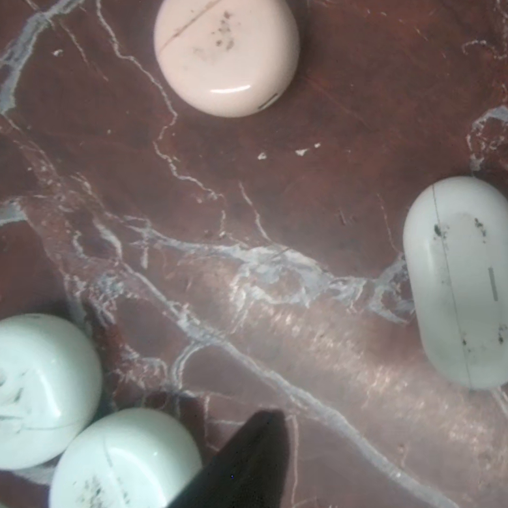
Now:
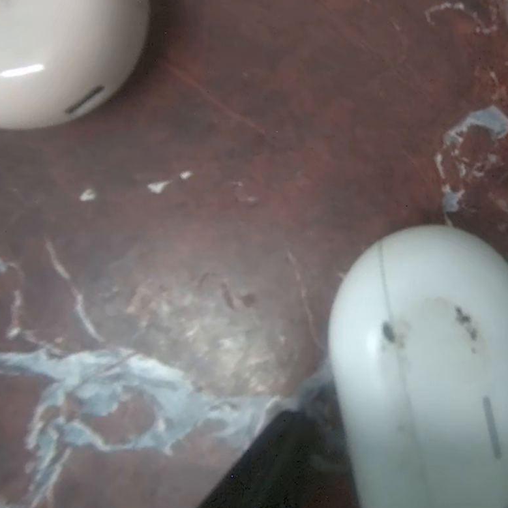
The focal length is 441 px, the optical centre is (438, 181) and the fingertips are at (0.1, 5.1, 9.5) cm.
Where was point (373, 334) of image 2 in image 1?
[429, 232]
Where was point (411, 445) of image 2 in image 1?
[448, 291]
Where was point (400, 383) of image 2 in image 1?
[443, 257]
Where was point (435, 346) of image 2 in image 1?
[463, 239]
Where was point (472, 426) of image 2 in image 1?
[482, 283]
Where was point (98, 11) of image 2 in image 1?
[280, 53]
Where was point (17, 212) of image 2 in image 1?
[222, 165]
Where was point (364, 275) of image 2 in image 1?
[424, 201]
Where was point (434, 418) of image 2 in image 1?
[461, 278]
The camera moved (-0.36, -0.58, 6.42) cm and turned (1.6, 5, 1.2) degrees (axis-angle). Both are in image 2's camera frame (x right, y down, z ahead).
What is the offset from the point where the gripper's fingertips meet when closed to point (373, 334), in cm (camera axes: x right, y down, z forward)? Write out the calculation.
In image 1: (429, 232)
Lens distortion: small
With the camera's turn undone = (429, 232) rotated by (-1.6, -5, -1.2) degrees = (391, 245)
Parallax in y = 245 − 334 = -89 px
Pixels from centre = 245 − 181 = 64 px
Depth = (focal length × move down − pixels from centre × move ahead) ÷ parallax = (441 × (-0.58) − 64 × 6.42) ÷ (-89) = (-255.78 − 410.88) ÷ (-89) = -666.66 ÷ (-89) = 7.5 cm
Right of the camera ≈ -1.1 cm
Down from the camera ≈ 2.4 cm
From the fingertips = (right, down, depth) − fingertips = (-1.1, 2.4, 7.5) − (0.1, 5.1, 9.5) = (-1.2, -2.7, -2.0) cm
Would the fingertips close on that exact spot? no
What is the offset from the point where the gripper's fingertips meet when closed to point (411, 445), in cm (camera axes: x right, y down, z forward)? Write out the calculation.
In image 1: (448, 291)
Lens distortion: small
With the camera's turn undone = (448, 291) rotated by (-1.6, -5, -1.2) degrees = (412, 305)
Parallax in y = 305 − 445 = -140 px
Pixels from centre = 305 − 181 = 124 px
Depth = (focal length × move down − pixels from centre × move ahead) ÷ parallax = (441 × (-0.58) − 124 × 6.42) ÷ (-140) = (-255.78 − 796.08) ÷ (-140) = -1051.86 ÷ (-140) = 7.5 cm
Right of the camera ≈ -0.5 cm
Down from the camera ≈ 4.2 cm
From the fingertips = (right, down, depth) − fingertips = (-0.5, 4.2, 7.5) − (0.1, 5.1, 9.5) = (-0.6, -0.9, -2.0) cm
Would the fingertips close on that exact spot? maybe
